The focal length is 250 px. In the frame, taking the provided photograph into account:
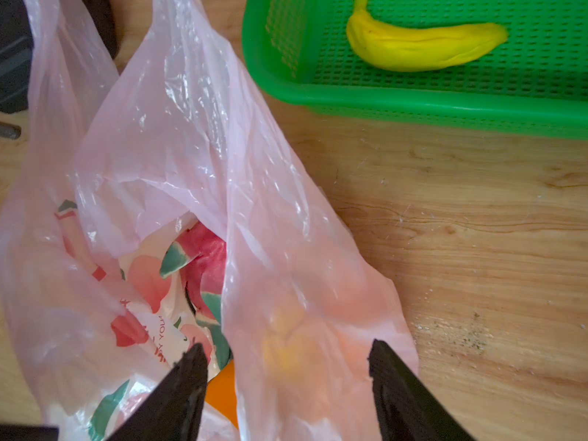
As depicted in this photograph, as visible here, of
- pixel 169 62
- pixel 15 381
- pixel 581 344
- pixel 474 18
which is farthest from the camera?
pixel 15 381

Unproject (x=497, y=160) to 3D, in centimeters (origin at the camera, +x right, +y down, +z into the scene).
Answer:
(20.4, -5.6, 25.0)

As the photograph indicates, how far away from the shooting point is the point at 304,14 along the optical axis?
287 millimetres

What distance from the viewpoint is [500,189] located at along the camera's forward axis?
0.809ft

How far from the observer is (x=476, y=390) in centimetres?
23.7

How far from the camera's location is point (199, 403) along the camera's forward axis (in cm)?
8.1

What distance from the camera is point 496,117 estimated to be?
17.3 centimetres

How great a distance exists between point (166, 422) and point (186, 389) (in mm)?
10

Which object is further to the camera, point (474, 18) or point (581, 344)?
point (474, 18)

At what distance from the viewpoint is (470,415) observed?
236 mm

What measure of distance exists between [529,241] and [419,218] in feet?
0.318

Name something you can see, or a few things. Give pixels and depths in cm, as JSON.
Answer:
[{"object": "green basket", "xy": [441, 110], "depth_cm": 18.1}, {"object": "banana", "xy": [425, 46], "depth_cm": 24.3}]

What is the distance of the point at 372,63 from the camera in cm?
27.0

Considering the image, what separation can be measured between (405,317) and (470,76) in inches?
9.58

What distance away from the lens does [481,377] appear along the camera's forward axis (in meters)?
0.237

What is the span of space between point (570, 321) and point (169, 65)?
37.2 cm

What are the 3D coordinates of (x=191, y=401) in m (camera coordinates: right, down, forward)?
(-0.031, 0.050, 0.074)
